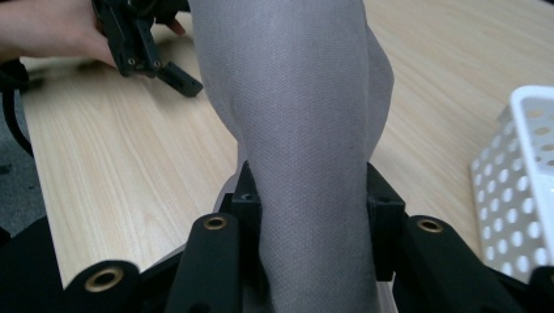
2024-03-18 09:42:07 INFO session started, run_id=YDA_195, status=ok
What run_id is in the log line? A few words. YDA_195
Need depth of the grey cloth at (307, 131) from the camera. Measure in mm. 76
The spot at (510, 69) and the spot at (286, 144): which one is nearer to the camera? spot at (286, 144)
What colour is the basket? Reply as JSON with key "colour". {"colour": "white"}
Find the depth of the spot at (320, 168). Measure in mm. 75
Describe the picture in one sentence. A black gripper holds a grey cloth above a light wooden table, with a white perforated basket on the right and a person's hand near another black device at the upper left.
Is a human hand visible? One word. Yes
